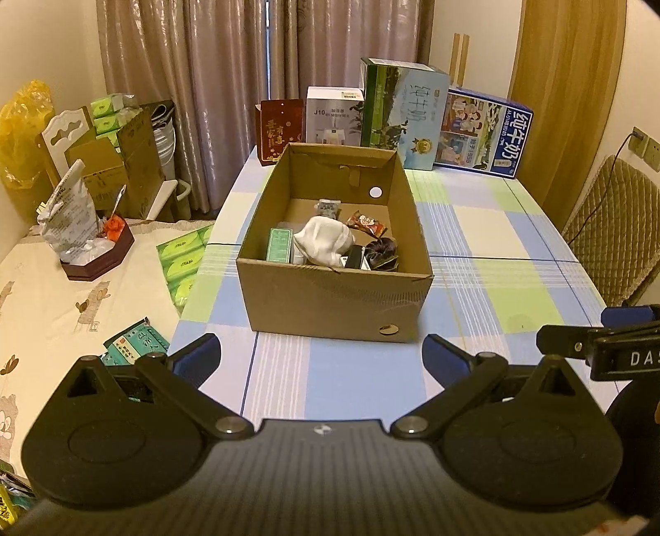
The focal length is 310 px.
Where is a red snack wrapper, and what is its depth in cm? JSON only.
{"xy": [361, 222], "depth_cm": 56.8}
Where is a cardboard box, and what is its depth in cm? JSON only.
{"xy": [308, 300], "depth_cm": 34.7}
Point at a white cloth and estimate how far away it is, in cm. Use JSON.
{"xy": [324, 239], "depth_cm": 47.4}
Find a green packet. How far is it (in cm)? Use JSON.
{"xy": [138, 339], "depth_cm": 63.8}
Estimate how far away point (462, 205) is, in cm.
65.7
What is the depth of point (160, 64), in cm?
126.4
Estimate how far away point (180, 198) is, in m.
1.560
